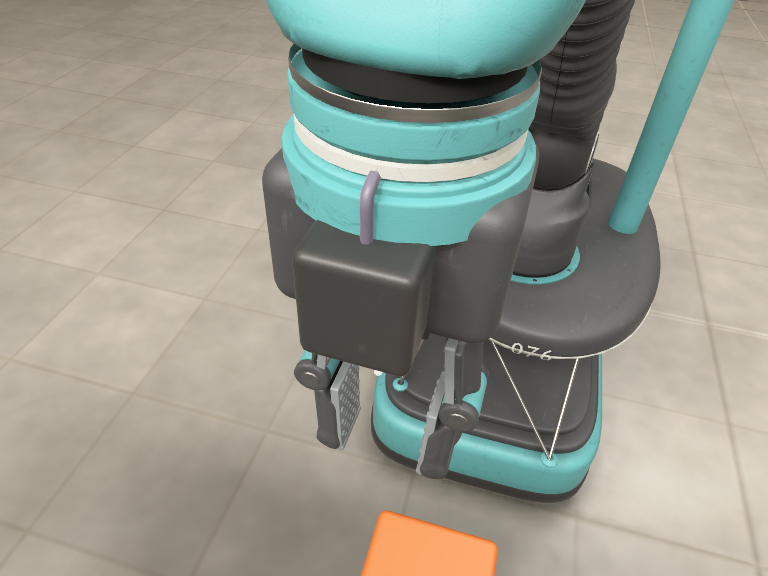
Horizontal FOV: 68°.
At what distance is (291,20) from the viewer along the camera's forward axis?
121mm

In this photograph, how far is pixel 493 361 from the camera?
1.038 m

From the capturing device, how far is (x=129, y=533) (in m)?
0.958

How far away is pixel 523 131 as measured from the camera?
13.6 cm

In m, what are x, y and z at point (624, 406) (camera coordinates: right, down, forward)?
(0.509, 0.251, 1.197)

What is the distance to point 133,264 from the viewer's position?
57.89 inches

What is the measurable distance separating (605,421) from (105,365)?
106.6 centimetres

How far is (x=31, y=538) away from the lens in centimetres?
94.6

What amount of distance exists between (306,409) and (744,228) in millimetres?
1427

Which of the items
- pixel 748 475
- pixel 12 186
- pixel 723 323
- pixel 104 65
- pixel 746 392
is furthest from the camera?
pixel 104 65

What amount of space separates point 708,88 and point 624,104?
1.595ft

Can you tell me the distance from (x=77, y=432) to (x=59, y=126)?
1361mm

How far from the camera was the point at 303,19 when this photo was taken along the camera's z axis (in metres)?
0.119

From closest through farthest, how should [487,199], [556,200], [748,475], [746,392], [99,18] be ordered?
[487,199] < [556,200] < [748,475] < [746,392] < [99,18]

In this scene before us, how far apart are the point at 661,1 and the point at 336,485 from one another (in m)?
3.725

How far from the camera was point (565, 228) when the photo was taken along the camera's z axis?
791 millimetres

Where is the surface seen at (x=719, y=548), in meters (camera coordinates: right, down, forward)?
(0.582, 0.452, 0.980)

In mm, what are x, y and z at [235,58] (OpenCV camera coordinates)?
(-666, -1029, 2535)

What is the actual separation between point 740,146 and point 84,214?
225.9 centimetres

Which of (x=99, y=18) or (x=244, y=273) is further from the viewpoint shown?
(x=99, y=18)

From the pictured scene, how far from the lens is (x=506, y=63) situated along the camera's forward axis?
0.114 metres

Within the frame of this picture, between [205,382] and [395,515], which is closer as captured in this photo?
[395,515]

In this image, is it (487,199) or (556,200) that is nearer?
(487,199)
